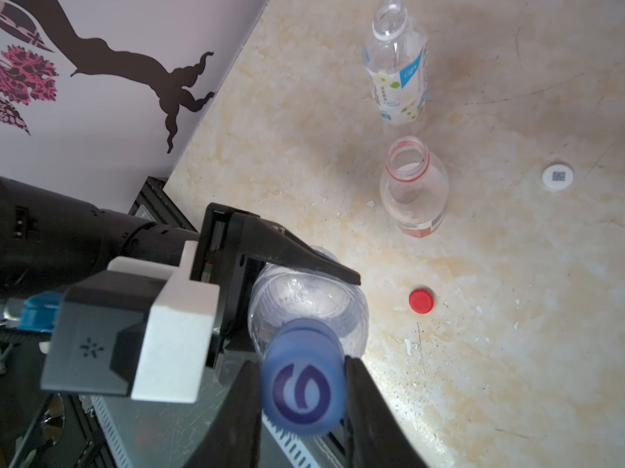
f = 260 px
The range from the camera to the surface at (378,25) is 9 in.
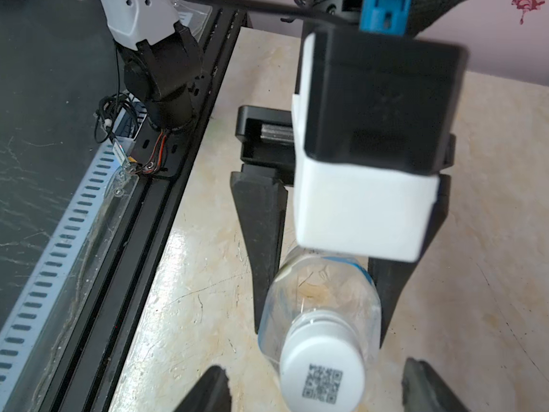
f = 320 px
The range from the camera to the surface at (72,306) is 16 in.
